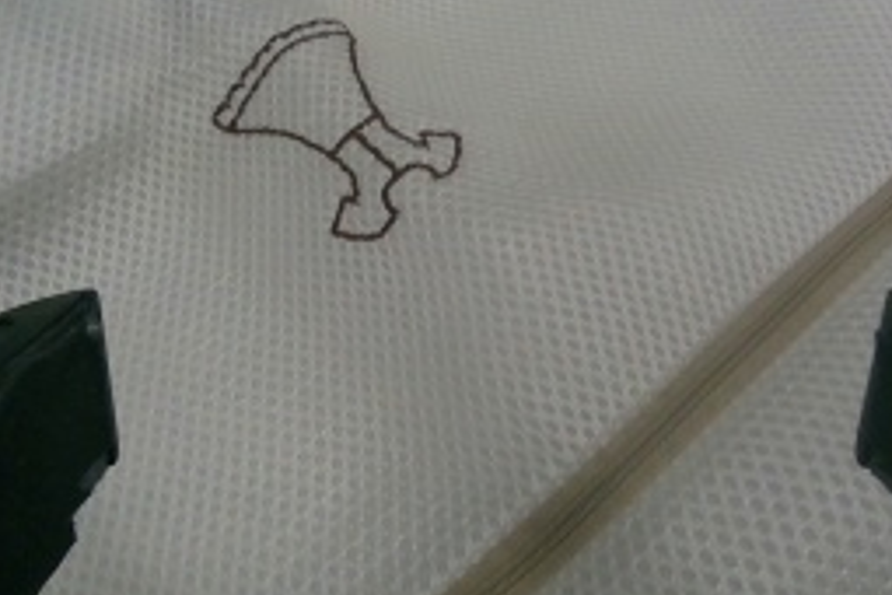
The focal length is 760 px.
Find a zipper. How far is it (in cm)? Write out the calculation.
Position in the image: (617, 470)
Edges: (703, 346), (744, 389)
Span in the image = sqrt((744 - 703)^2 + (389 - 346)^2) = 59 px
Physical span ≈ 1.3 cm
Distance from the camera = focal length * physical span / span in the image = 760 * 1.3 / 59 = 16.7 cm
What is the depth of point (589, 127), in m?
0.221
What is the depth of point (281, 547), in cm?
16.6
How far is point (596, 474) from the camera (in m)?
0.160
